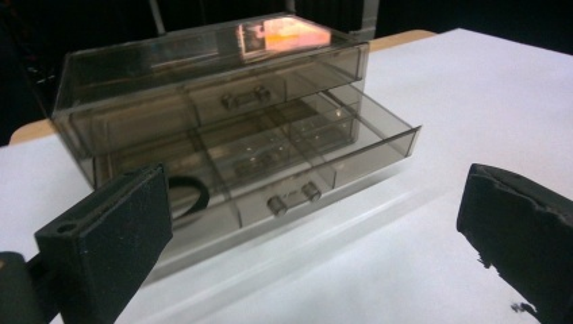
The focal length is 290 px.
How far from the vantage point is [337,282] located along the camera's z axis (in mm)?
190

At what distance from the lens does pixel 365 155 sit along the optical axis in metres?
0.20

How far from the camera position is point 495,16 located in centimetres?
95.9

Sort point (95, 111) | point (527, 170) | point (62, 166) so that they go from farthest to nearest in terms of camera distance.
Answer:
point (62, 166) > point (527, 170) > point (95, 111)

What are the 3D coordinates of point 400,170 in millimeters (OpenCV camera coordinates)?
(107, 9, 271)

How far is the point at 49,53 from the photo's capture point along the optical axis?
1.54m

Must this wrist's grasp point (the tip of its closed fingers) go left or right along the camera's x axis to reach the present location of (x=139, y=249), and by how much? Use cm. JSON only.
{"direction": "left", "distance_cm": 4.7}

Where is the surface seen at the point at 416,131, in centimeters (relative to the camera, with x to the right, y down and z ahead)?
(9.9, -2.2, 21.8)

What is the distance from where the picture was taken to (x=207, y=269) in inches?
7.91

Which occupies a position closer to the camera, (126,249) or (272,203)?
(126,249)

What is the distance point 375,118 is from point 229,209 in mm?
150

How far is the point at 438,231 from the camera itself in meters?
0.22

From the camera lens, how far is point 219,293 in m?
0.19

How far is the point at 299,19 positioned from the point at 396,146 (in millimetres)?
187

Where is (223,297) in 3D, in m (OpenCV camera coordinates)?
(-0.039, 0.087, 0.186)

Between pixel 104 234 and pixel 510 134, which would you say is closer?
pixel 104 234

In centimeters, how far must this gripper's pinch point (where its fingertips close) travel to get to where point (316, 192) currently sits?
7.8

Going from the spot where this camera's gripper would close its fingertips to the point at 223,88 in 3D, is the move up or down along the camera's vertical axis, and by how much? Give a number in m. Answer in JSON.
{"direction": "up", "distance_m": 0.058}

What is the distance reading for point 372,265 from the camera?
19.9cm

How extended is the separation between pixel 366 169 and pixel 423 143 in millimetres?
121

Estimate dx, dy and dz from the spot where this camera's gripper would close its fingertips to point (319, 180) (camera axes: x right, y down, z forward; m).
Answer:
(0.012, 0.006, 0.084)

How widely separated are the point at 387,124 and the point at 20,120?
1.54m

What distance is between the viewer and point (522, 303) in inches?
6.97

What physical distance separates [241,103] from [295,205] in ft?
0.28

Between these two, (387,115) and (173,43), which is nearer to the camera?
(387,115)

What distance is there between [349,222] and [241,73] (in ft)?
0.45

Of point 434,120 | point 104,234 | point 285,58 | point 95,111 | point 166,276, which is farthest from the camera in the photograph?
point 434,120
